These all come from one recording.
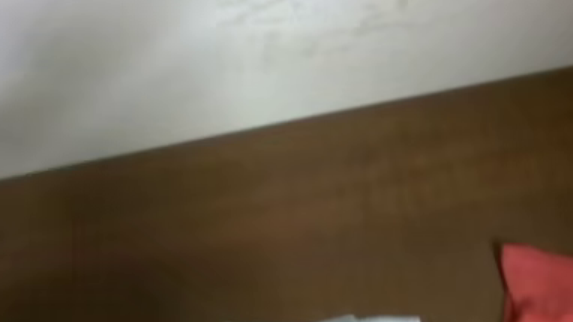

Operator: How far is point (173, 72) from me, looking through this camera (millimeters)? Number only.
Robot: 533
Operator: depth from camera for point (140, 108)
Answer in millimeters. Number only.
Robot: 580
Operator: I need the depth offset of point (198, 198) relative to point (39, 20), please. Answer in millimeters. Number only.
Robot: 153
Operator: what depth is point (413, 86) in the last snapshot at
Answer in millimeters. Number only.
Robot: 592
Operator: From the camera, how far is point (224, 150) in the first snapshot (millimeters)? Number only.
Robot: 631
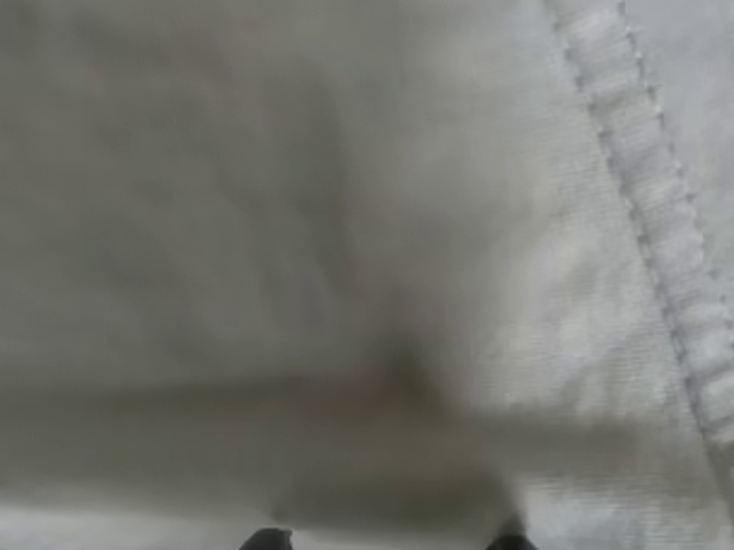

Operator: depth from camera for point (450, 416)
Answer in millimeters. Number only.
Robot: 98
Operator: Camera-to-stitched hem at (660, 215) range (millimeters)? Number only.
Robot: 86
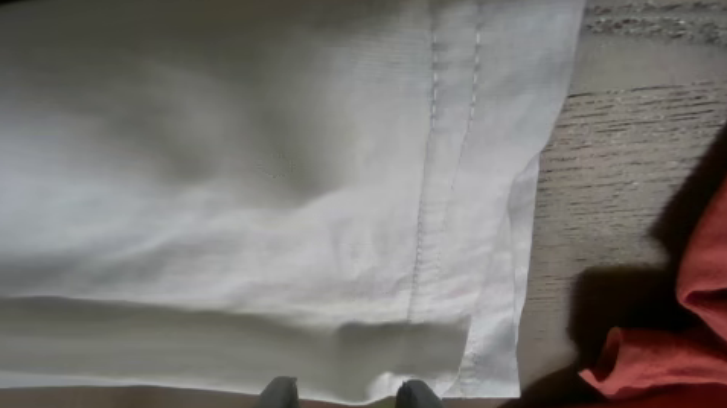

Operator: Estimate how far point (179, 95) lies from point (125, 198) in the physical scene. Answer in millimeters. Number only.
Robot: 33
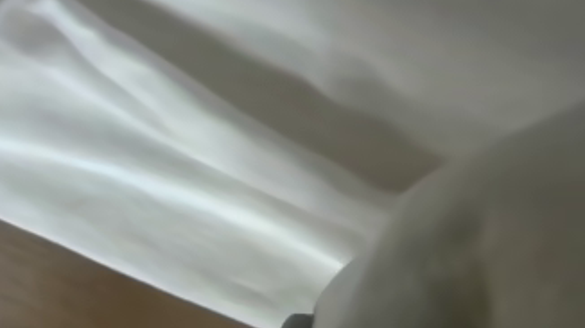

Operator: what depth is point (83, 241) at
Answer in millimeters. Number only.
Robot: 195
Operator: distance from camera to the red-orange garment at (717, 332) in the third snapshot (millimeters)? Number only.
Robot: 140
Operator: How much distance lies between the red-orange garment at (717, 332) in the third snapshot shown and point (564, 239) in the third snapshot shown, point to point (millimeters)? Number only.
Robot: 52
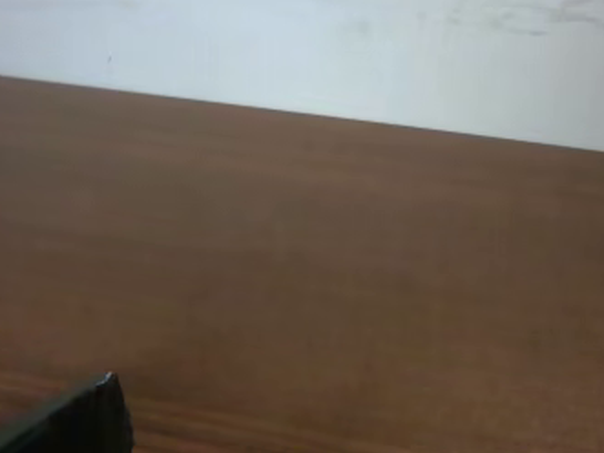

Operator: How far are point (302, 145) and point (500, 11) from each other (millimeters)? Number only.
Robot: 230
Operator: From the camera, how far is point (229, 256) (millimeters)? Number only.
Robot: 421
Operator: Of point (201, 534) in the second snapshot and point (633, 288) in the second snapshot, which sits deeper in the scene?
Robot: point (201, 534) in the second snapshot
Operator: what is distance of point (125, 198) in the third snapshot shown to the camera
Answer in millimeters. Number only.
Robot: 115
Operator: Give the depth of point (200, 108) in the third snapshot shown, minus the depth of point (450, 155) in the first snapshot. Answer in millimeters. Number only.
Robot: -466
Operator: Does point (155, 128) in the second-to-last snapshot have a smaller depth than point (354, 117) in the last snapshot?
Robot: yes
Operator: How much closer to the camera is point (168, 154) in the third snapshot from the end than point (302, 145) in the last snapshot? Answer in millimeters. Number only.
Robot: 465
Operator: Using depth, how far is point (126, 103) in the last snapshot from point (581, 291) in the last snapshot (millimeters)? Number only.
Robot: 483
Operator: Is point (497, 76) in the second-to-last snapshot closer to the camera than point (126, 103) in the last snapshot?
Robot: yes
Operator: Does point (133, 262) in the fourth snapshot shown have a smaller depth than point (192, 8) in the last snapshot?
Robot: yes
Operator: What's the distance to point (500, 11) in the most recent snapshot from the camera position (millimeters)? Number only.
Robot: 532
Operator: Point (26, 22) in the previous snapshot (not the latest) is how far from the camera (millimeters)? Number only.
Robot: 147
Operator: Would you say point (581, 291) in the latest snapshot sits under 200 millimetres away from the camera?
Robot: no
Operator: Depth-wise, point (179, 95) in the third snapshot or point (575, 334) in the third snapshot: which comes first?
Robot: point (179, 95) in the third snapshot
